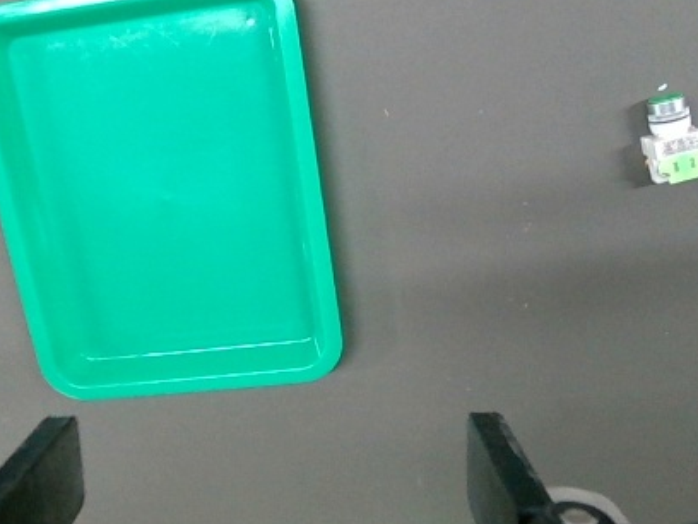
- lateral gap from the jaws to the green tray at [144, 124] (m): 0.131 left
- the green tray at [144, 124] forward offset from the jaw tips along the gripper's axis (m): 0.383
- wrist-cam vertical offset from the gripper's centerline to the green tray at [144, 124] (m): 0.097 up
